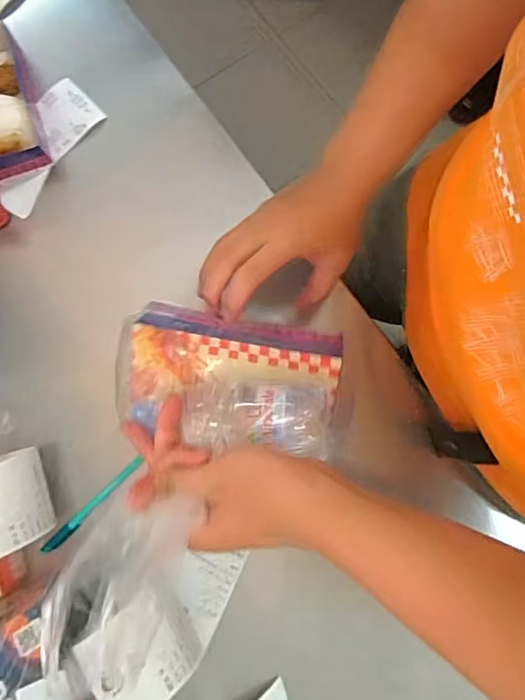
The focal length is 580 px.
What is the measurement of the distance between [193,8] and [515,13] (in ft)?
4.55

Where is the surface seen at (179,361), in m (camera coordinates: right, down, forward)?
(-0.071, 0.001, 0.493)

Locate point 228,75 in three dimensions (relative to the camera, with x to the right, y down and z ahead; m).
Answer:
(-0.102, -0.811, 1.541)

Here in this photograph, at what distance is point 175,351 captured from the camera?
19.40 inches

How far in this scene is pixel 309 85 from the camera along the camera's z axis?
162.0cm

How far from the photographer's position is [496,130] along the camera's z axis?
30.3 centimetres

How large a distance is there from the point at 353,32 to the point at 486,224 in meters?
1.55

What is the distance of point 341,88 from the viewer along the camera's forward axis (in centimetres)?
165.4

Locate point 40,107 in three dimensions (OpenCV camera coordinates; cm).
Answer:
(-28.2, -31.2, 67.0)

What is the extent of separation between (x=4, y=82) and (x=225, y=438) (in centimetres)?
52.1

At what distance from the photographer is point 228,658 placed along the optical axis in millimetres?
662

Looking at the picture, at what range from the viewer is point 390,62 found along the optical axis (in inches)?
16.72

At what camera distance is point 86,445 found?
2.165ft

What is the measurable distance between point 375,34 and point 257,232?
1444 millimetres

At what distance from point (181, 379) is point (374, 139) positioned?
260 millimetres

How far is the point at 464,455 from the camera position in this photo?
1.794 ft

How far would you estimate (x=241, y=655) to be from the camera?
0.66 metres
